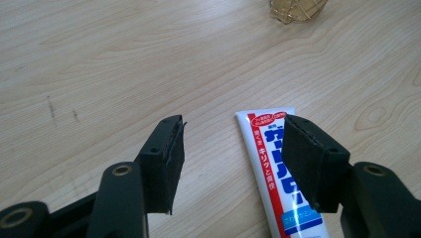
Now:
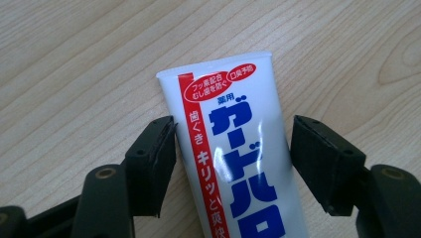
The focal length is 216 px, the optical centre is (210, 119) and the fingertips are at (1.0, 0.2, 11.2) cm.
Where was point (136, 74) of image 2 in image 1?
[221, 113]
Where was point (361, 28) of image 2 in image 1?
[343, 100]
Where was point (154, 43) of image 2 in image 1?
[232, 98]
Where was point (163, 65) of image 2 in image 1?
[237, 110]
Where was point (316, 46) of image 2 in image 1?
[318, 107]
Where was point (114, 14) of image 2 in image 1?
[212, 83]
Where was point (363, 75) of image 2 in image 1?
[346, 124]
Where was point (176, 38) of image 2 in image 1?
[243, 97]
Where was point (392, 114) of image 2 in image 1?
[365, 147]
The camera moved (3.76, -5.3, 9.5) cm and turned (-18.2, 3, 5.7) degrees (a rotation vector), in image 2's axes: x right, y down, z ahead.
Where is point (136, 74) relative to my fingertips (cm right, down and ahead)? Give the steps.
In image 1: (221, 113)
Lens distortion: small
With the camera's turn undone = (221, 113) rotated by (18.2, -3, -5.7) degrees = (206, 41)
Shift in x = 206 - 136 = 70 px
Pixels from centre = 206 - 210 = -4 px
Depth = (focal length * move right - pixels from centre * move ahead) / shift = (216 * 3.76 - (-4) * 9.5) / 70 = (812.16 - (-38)) / 70 = 850.16 / 70 = 12.1 cm
Right of the camera = (x - centre x) * depth / focal length = (136 - 210) * 12.1 / 216 = -4.1 cm
Down from the camera = (y - centre y) * depth / focal length = (74 - 119) * 12.1 / 216 = -2.5 cm
Offset = (right, down, depth) - fingertips = (-4.1, -2.5, 12.1) - (1.0, 0.2, 11.2) = (-5.1, -2.7, 0.9) cm
Would closing now pinch that exact spot? no
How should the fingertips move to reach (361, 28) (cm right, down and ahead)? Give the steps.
In image 1: (343, 100)
Lens distortion: small
With the camera's turn undone = (343, 100) rotated by (18.2, -3, -5.7) degrees = (333, 14)
Shift in x = 333 - 361 = -28 px
Pixels from centre = 333 - 210 = 123 px
Depth = (focal length * move right - pixels from centre * move ahead) / shift = (216 * 3.76 - 123 * 9.5) / (-28) = (812.16 - 1168.5) / (-28) = -356.34 / (-28) = 12.7 cm
Right of the camera ≈ 9.0 cm
Down from the camera ≈ -5.5 cm
Offset = (right, down, depth) - fingertips = (9.0, -5.5, 12.7) - (1.0, 0.2, 11.2) = (8.0, -5.7, 1.5) cm
Would closing now pinch that exact spot? no
